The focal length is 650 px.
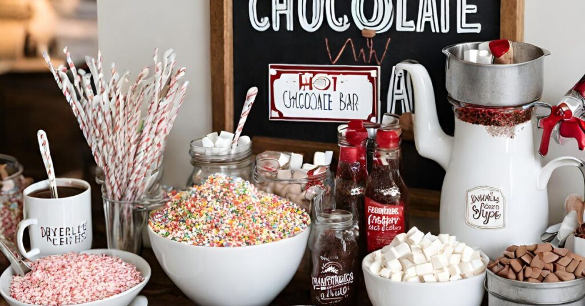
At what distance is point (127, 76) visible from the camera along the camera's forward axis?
1.44m

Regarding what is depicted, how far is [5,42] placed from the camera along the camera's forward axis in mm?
1764

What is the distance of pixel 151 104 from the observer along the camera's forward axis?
4.12ft

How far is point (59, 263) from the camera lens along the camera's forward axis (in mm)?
1179

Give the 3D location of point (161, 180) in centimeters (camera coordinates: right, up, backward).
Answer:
(-29, -6, -142)

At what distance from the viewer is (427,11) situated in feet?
3.82

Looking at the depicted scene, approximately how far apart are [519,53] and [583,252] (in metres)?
0.33

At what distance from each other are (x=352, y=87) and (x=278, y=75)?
0.52ft

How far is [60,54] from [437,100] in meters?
1.03

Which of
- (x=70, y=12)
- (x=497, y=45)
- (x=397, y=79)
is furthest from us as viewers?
(x=70, y=12)

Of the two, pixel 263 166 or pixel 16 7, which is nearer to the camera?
pixel 263 166

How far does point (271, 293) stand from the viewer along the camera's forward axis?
113cm

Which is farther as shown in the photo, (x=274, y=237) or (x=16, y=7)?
(x=16, y=7)

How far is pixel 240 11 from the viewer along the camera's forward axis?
133 centimetres

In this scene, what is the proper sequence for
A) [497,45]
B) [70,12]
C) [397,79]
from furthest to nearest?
[70,12]
[397,79]
[497,45]

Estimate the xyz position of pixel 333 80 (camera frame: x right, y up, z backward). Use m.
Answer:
(0.08, 0.14, -1.26)

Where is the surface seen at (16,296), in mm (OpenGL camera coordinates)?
(-465, -242, -1099)

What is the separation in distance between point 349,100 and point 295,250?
326 mm

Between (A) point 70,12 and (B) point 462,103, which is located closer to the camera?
(B) point 462,103

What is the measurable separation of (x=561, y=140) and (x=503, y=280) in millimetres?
274

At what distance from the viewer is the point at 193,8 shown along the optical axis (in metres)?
1.40

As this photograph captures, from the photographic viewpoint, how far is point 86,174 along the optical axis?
1.71 metres

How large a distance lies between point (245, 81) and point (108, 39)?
1.26 ft
